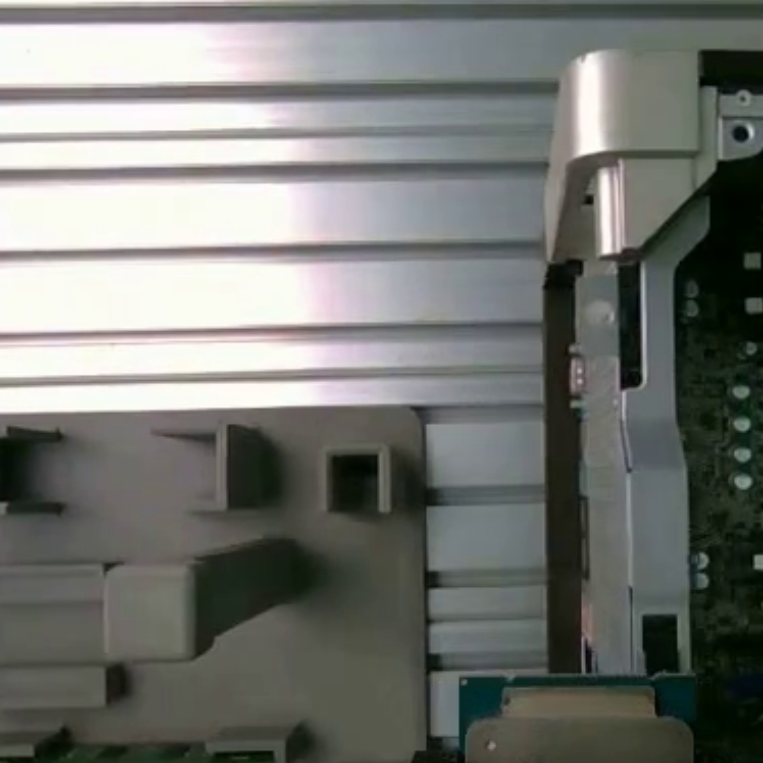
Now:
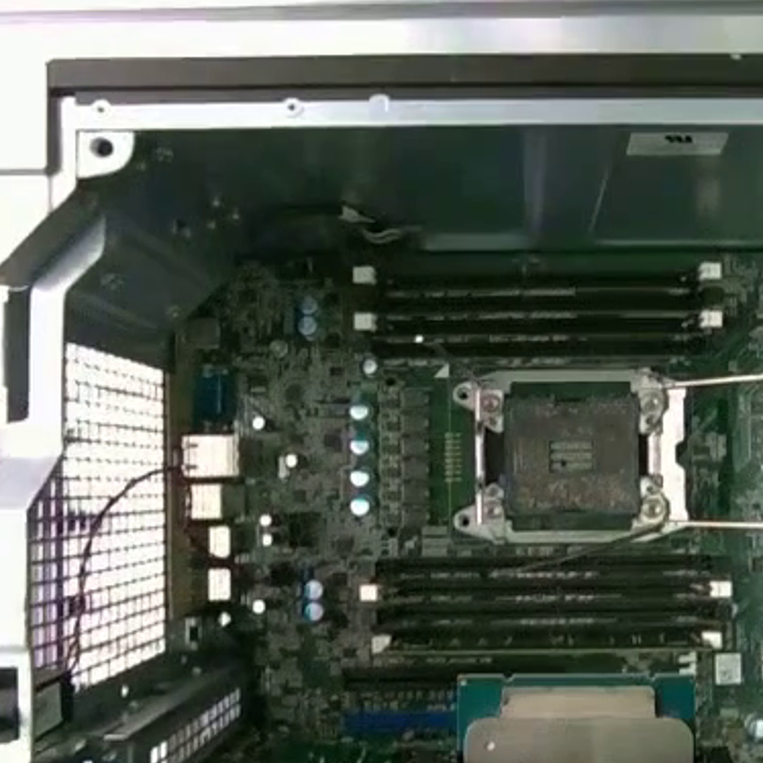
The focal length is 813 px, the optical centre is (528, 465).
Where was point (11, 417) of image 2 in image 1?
[623, 385]
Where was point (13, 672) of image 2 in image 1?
[672, 618]
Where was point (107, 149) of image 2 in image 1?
[742, 135]
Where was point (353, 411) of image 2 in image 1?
[734, 391]
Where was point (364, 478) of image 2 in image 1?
[747, 454]
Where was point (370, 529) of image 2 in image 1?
[743, 503]
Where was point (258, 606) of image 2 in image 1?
hidden
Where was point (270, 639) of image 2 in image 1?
hidden
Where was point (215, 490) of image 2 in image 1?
hidden
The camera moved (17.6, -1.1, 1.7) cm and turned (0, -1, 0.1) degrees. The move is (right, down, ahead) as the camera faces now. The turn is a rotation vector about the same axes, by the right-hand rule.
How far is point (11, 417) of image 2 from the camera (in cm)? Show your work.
In image 1: (623, 385)
Lens distortion: small
Without the rotation = (623, 385) rotated by (0, 1, -0.1) degrees = (637, 385)
Parallax in x = 637 - 11 = 626 px
Pixels from centre = 637 - 528 = 109 px
Depth = (focal length * move right - pixels from centre * move ahead) / parallax = (813 * 17.6 - 109 * 1.7) / 626 = (14308.8 - 185.3) / 626 = 14123.5 / 626 = 22.6 cm
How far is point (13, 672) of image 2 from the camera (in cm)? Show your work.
In image 1: (672, 618)
Lens distortion: too large to triangulate
Depth by eye ≈ 20.6 cm
